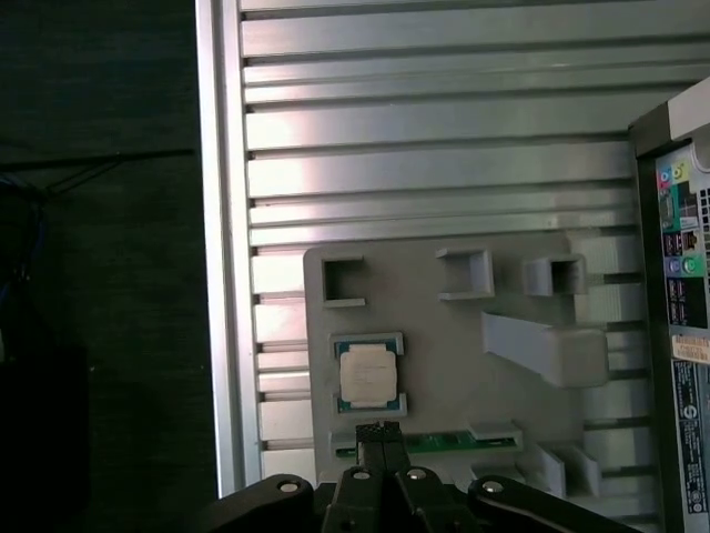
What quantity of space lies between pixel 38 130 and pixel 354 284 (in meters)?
1.324

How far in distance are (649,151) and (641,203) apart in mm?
40

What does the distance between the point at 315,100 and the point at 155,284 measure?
1.011 metres

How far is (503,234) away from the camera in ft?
1.201

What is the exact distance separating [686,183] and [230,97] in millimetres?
359

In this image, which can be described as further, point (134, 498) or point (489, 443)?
point (134, 498)

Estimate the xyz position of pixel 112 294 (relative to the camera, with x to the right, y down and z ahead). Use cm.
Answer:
(-66.8, 6.6, 121.6)

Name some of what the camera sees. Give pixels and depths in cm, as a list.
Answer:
- cpu [369,375]: 33.9 cm
- green memory stick [444,441]: 33.9 cm
- fixture [444,356]: 35.5 cm

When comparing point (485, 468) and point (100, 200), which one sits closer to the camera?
point (485, 468)

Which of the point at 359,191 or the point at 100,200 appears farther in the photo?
the point at 100,200

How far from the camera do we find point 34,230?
1.125 meters

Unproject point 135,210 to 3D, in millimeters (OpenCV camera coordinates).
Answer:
(-609, -170, 1229)

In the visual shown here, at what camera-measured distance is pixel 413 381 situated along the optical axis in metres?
0.354

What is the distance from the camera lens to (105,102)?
1.242 m

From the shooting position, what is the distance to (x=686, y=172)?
31.7cm

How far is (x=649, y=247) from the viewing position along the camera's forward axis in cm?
34.5

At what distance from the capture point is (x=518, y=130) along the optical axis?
0.366 meters

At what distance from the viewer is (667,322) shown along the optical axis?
34.4 centimetres
